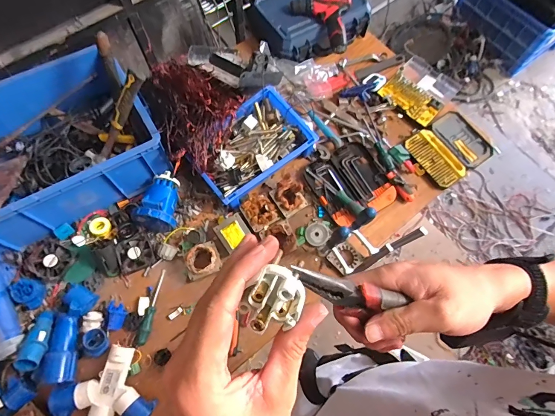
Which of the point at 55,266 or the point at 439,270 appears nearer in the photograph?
the point at 439,270

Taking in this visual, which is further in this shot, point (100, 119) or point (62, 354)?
point (100, 119)

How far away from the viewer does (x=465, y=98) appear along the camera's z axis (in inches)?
86.65

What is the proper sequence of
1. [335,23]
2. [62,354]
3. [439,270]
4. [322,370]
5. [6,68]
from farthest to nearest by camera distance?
[335,23] > [6,68] > [62,354] > [322,370] > [439,270]

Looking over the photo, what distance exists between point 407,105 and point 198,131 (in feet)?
2.215

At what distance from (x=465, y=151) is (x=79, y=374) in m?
1.184

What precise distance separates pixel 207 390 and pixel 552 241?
2267mm

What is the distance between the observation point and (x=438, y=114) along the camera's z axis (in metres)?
1.050

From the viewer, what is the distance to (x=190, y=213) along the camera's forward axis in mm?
916

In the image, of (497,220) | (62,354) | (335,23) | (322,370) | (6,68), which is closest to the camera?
(322,370)

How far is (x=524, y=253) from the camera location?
177.4 centimetres

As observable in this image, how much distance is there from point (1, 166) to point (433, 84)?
4.217 feet

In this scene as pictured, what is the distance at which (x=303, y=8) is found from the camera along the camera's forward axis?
3.455 feet

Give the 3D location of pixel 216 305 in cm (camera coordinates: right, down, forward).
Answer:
(-3.2, 5.1, 17.8)

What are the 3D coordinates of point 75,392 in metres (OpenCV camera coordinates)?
(-0.422, 0.386, 0.712)

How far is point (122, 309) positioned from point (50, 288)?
7.20 inches

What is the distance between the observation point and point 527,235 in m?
1.808

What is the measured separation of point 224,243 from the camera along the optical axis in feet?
2.776

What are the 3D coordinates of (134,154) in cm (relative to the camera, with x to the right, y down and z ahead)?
(-33.5, -12.5, 79.5)

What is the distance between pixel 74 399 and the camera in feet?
2.322

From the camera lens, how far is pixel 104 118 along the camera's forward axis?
97.0 cm

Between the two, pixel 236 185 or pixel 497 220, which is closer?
pixel 236 185
